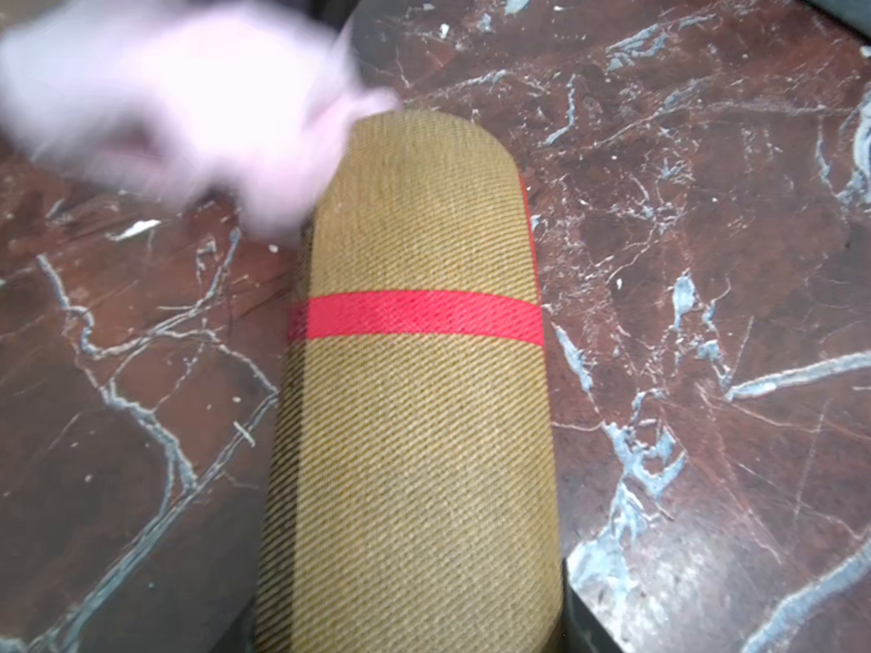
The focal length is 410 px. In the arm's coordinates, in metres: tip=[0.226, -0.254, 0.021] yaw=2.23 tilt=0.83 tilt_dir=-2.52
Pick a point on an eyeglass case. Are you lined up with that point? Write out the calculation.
Eyeglass case: at (417, 439)
Spot straight below the gripper: (412, 590)
Gap right in the picture ≈ 0.000 m
Gap up in the picture ≈ 0.028 m
Picture right, in the arm's axes = (cos(yaw), sin(yaw)) = (cos(2.23), sin(2.23)) = (-0.612, 0.790)
Picture up, in the arm's axes = (-sin(yaw), cos(yaw)) = (-0.790, -0.612)
Move = gap right × picture right + gap up × picture up = 0.000 × (-0.612, 0.790) + 0.028 × (-0.790, -0.612) = (-0.022, -0.017) m
Target = tip + move = (0.226, -0.254) + (-0.022, -0.017) = (0.204, -0.271) m
Length of the move = √((-0.022)² + (-0.017)²) = 0.028 m
Lined up (within 0.02 m)? 0.028 ≥ 0.02, so no
